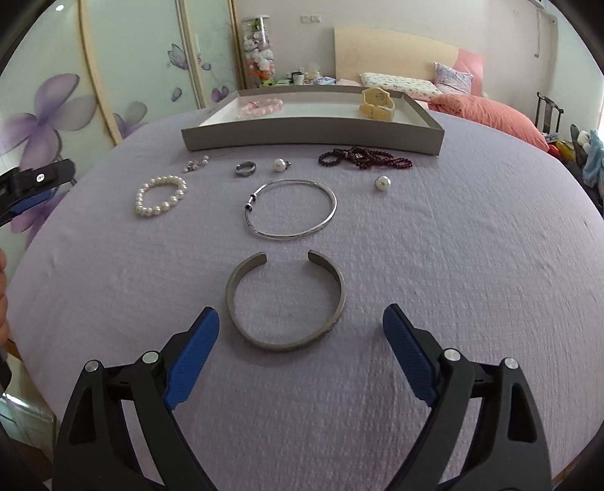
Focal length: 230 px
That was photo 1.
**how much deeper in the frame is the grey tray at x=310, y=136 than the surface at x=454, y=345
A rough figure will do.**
The grey tray at x=310, y=136 is 14 cm farther back.

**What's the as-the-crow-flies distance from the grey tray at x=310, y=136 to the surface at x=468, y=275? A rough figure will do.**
~21 cm

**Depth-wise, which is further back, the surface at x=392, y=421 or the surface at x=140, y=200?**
The surface at x=140, y=200 is more distant.

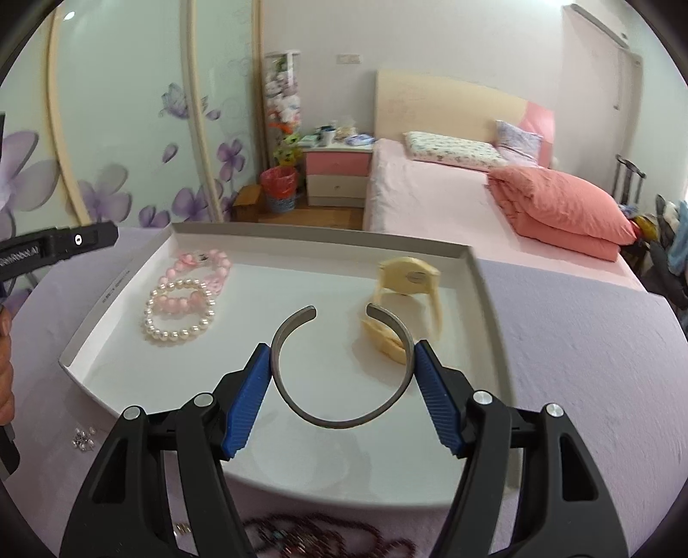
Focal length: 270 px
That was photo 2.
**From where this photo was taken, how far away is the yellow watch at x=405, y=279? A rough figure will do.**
The yellow watch at x=405, y=279 sits about 21 cm away.

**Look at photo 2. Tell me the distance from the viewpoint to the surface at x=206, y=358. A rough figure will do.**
Somewhere near 17 cm.

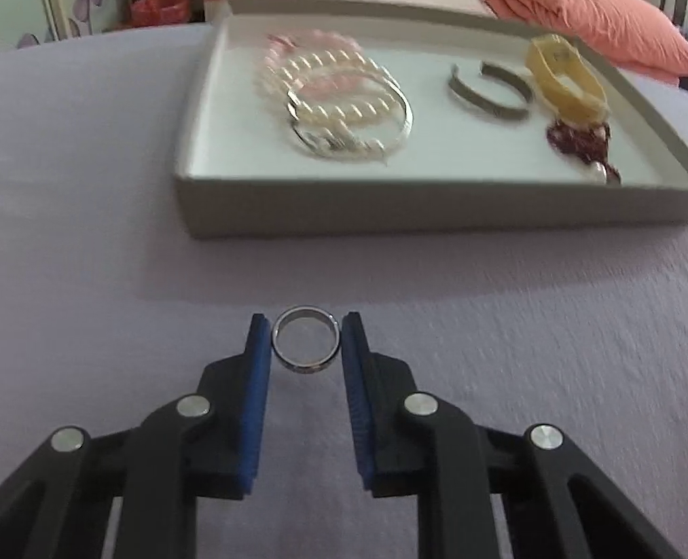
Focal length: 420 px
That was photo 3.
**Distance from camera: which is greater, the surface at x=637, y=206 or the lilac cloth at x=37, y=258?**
That would be the surface at x=637, y=206.

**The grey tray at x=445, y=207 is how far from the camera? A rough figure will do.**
Close to 17 cm.

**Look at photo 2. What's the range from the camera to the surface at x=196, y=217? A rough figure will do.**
The depth is 126 cm.

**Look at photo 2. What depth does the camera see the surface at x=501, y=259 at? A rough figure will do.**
Estimated at 78 cm.

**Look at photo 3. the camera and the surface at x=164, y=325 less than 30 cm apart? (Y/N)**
Y.

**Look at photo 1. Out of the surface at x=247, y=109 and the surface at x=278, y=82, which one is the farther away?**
The surface at x=278, y=82 is the more distant one.

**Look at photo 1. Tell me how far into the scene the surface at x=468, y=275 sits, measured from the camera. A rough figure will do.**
Roughly 13 cm from the viewpoint.

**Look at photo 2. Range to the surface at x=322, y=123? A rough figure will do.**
Estimated at 179 cm.

